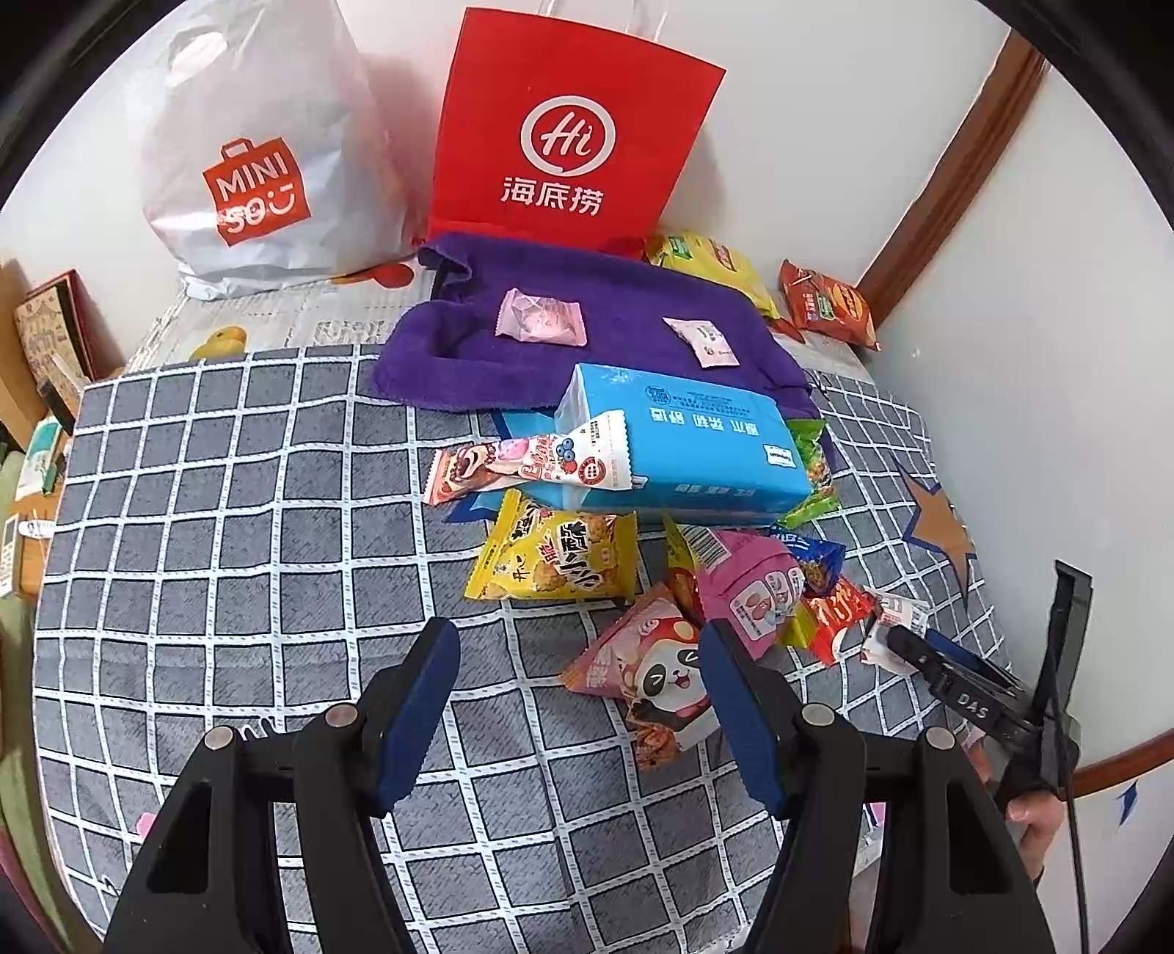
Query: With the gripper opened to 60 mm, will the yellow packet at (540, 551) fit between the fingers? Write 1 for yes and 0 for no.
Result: 1
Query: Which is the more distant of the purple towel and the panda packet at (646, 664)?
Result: the purple towel
